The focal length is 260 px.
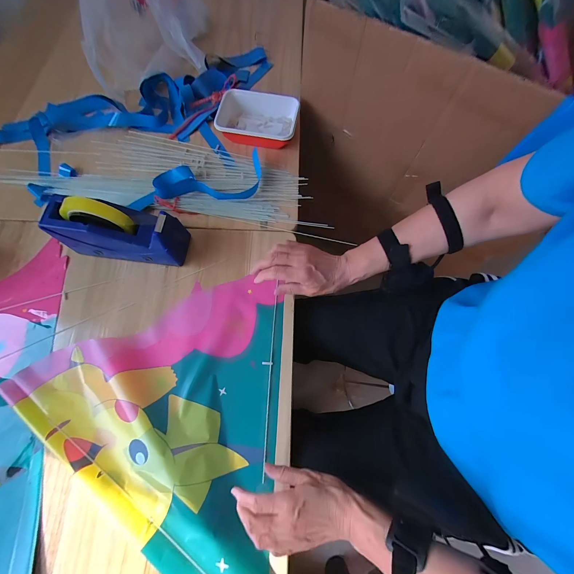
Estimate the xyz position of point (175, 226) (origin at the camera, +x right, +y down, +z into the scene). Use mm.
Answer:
(-192, -104, 453)

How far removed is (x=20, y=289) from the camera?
1.583 feet

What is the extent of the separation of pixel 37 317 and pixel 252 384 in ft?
1.307

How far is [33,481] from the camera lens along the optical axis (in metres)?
0.390

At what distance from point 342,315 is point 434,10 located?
17.47 inches

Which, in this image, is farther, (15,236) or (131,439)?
(15,236)

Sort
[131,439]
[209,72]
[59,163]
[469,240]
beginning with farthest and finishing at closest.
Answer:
[209,72]
[59,163]
[131,439]
[469,240]

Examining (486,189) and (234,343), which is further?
(234,343)

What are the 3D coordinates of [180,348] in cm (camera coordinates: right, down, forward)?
(-18.1, 10.6, 44.4)

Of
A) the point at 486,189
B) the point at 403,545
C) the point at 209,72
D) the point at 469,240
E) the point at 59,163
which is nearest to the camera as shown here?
the point at 403,545

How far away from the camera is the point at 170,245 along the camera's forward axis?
17.33 inches

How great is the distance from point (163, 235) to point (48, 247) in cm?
27.9

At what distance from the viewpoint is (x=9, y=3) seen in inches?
28.39

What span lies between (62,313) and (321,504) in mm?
513

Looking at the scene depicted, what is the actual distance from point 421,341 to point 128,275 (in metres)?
0.536

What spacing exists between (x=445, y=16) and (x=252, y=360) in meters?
0.560

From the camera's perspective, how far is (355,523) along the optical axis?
0.282 meters

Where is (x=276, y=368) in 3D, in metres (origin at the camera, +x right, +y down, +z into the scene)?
(-0.017, 0.138, 0.439)

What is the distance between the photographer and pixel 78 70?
0.860m

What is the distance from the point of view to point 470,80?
0.413 meters

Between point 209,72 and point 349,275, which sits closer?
point 349,275

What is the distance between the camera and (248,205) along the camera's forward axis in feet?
1.735

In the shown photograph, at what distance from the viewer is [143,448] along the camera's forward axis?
0.385m
